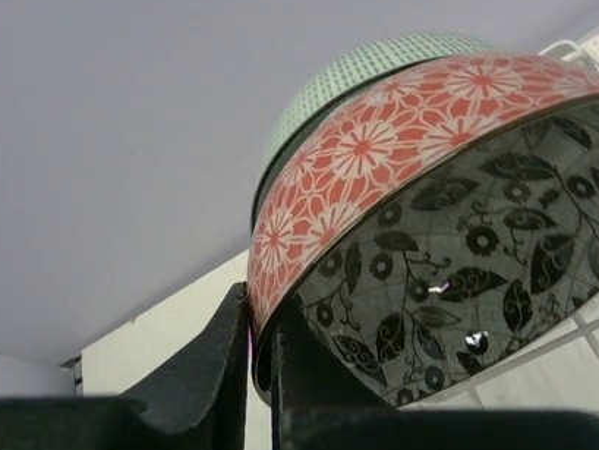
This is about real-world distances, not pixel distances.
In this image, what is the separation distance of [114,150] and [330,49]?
19.5 centimetres

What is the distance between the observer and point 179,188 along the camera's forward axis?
528 millimetres

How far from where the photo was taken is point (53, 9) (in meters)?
0.37

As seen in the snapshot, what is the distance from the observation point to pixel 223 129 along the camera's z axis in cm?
48.7

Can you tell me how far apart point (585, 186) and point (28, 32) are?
35.8 centimetres

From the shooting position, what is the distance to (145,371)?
0.62 metres

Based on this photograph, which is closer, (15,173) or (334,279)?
(334,279)

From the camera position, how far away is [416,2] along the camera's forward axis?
0.44 meters

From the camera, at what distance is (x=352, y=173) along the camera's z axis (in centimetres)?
11.6

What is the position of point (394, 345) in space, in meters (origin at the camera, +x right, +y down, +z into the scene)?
(0.031, 0.039, 0.185)

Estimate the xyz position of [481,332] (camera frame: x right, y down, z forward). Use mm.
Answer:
(59, 35, 186)

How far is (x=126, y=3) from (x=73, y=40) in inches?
1.80

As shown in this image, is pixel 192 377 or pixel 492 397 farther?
pixel 492 397

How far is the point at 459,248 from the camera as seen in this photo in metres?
0.18

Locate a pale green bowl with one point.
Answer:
(378, 63)

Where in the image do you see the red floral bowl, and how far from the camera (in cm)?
(473,213), 17.7 cm

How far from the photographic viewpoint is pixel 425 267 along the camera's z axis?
7.28 inches

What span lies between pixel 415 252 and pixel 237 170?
0.36 metres

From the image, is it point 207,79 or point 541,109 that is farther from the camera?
point 207,79
